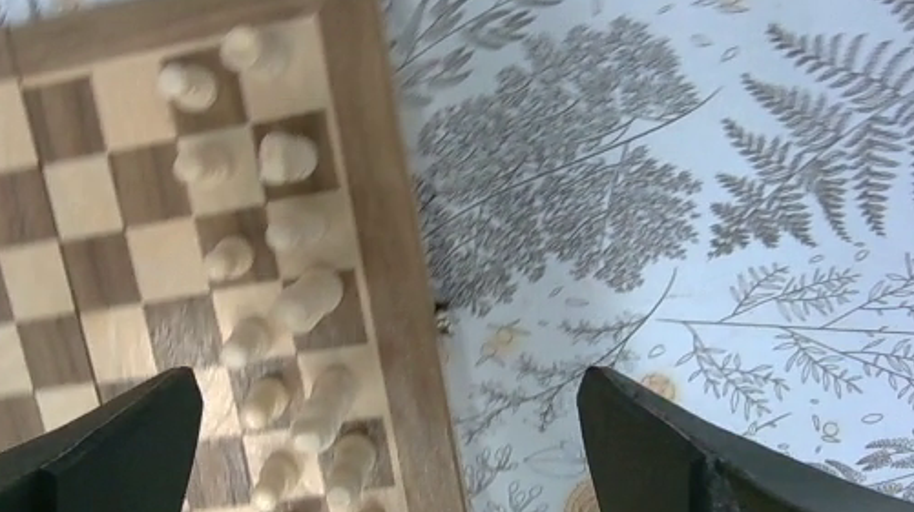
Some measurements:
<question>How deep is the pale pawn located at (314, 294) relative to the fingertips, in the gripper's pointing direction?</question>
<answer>About 8.9cm</answer>
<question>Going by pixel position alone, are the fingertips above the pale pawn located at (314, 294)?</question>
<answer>No</answer>
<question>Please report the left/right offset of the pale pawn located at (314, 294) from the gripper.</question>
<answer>2.6cm to the left</answer>
